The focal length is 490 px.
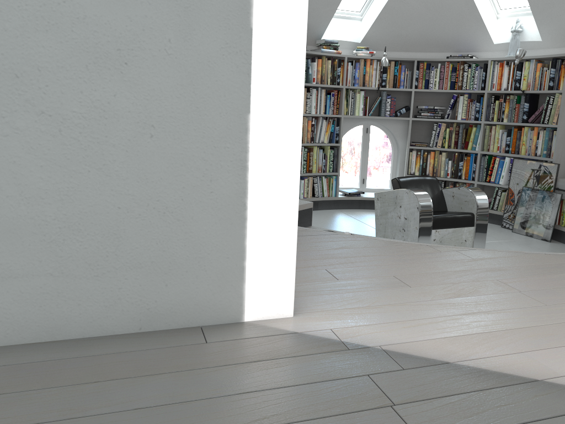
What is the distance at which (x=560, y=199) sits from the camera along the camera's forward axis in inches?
211

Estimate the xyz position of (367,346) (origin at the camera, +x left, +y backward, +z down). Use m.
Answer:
(-0.24, -1.38, 0.42)

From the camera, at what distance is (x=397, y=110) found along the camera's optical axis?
6723 mm

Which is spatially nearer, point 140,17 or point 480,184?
point 140,17

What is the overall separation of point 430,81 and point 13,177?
599cm

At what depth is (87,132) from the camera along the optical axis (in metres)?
1.27

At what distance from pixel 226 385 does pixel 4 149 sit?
31.4 inches

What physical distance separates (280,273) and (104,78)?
752mm

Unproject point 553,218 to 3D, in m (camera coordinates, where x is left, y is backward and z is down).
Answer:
(-3.00, -5.41, 0.23)

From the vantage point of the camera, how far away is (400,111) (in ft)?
21.7

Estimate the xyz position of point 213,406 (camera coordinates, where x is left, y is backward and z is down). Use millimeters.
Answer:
(153, -1080, 461)

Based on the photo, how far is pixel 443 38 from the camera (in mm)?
6393

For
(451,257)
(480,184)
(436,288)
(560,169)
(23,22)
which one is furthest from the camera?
(480,184)

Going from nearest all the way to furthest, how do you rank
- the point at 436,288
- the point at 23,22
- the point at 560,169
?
1. the point at 23,22
2. the point at 436,288
3. the point at 560,169

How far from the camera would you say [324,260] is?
215 cm

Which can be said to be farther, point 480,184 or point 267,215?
point 480,184

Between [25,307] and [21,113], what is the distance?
1.67 feet

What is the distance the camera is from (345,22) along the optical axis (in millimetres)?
6485

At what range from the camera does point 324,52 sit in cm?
625

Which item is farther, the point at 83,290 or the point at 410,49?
the point at 410,49

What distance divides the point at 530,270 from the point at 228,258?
1423 millimetres

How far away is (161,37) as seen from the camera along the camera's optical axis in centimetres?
128

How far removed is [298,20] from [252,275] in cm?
76
